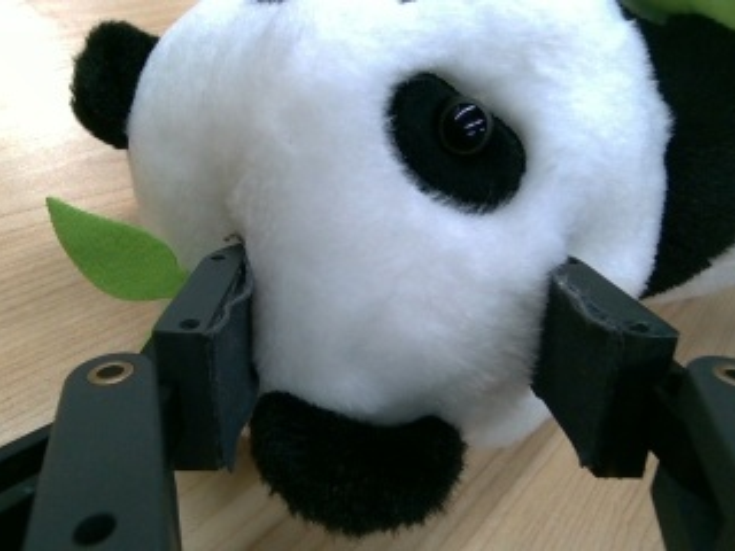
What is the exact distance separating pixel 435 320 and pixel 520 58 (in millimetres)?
50

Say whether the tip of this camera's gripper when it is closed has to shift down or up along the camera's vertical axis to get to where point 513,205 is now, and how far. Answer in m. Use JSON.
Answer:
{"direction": "up", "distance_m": 0.020}

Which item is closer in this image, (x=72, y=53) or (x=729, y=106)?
(x=729, y=106)

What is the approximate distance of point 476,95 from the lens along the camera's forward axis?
94 millimetres

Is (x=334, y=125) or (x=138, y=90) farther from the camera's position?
(x=138, y=90)

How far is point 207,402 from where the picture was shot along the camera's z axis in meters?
0.071

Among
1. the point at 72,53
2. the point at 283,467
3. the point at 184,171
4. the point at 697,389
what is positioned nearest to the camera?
the point at 697,389

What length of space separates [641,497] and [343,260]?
133 mm

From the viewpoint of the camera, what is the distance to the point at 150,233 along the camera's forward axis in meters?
0.131

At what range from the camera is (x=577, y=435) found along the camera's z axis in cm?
7.9

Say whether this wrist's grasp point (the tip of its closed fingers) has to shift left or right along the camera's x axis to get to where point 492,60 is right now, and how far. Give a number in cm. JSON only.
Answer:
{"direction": "right", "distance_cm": 2.0}

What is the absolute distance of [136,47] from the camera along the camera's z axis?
125mm

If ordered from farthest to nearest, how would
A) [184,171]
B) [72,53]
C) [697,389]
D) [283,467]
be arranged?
[72,53] > [184,171] > [283,467] > [697,389]

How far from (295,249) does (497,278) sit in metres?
0.038

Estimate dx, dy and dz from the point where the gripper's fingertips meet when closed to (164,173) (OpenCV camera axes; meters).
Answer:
(-0.054, -0.032, 0.007)

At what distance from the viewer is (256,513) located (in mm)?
120

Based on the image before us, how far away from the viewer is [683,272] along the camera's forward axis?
11.9cm

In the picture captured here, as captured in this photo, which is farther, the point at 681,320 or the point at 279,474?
the point at 681,320

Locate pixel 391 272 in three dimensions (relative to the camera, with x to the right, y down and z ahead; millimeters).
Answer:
(4, -1, 89)

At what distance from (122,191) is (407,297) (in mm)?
123

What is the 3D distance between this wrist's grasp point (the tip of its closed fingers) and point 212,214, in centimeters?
4.6

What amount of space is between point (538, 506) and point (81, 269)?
0.146m

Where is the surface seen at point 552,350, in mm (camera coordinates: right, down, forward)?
(31, 12, 85)

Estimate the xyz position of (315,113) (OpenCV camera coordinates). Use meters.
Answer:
(-0.009, -0.029, 0.089)

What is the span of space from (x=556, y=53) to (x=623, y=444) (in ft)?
0.223

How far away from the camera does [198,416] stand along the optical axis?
72 mm

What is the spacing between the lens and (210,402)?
0.071 m
